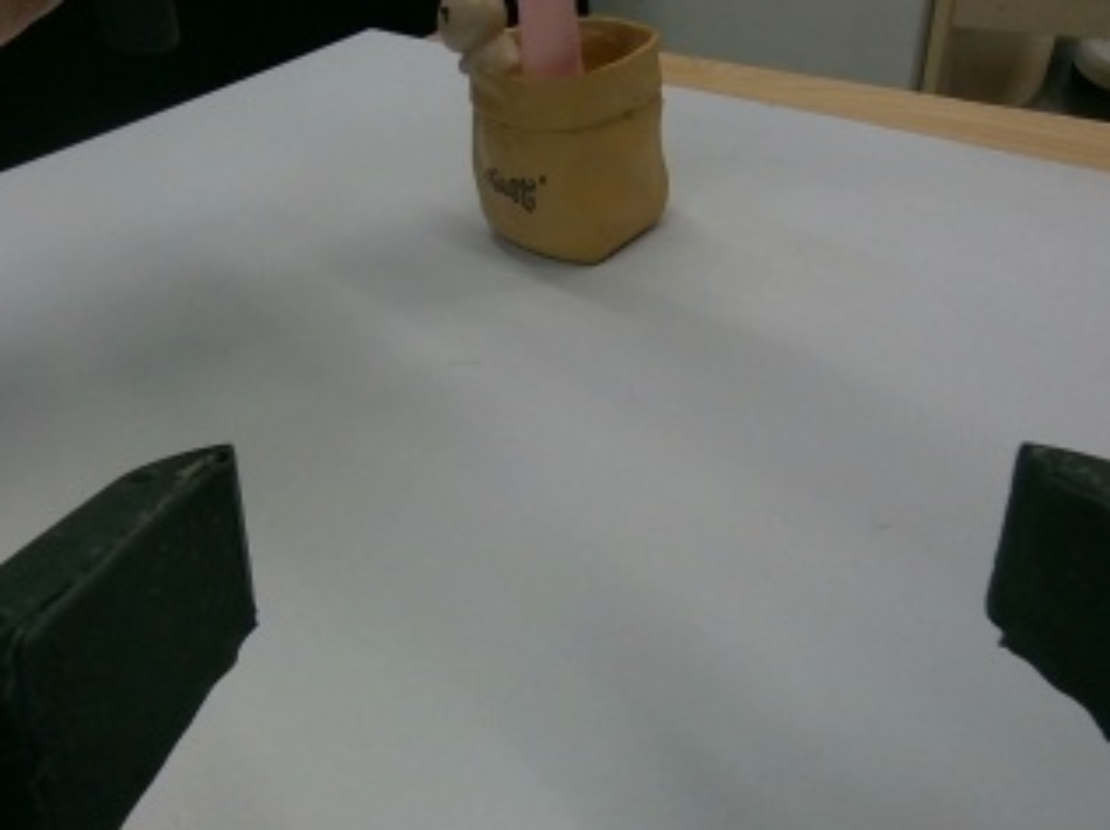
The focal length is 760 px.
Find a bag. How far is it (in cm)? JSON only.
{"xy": [569, 131], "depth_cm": 28.0}
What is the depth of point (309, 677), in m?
0.19
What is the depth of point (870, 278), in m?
0.28
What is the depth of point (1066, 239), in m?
0.28
